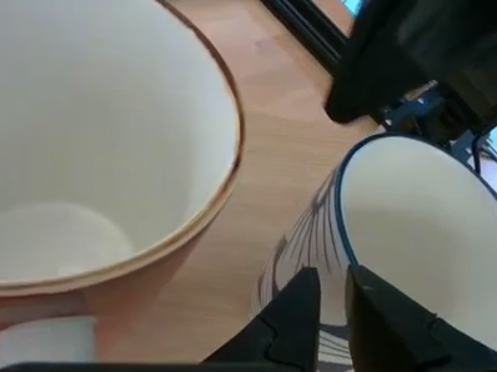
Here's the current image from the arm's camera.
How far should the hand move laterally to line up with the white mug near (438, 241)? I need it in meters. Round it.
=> 0.05 m right.
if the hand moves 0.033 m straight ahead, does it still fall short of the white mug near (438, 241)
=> Yes.
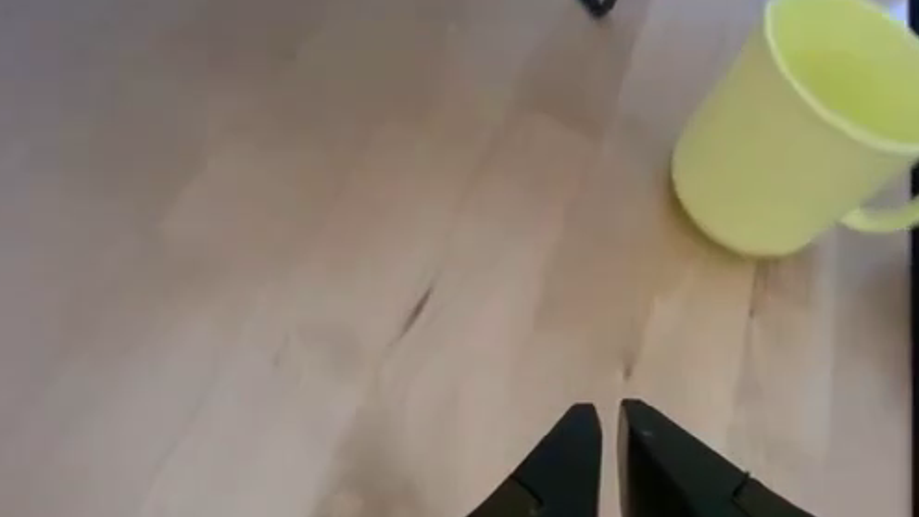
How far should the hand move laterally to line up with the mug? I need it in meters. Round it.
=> 0.09 m right.
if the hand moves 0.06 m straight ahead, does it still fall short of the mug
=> Yes.
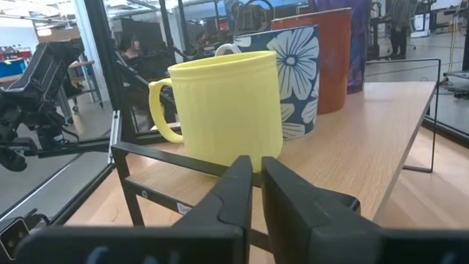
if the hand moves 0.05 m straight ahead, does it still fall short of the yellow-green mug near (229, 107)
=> Yes.
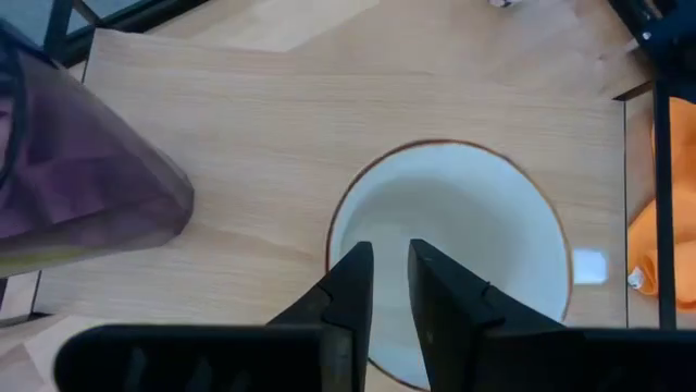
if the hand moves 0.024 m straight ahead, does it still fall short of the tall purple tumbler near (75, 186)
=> No.
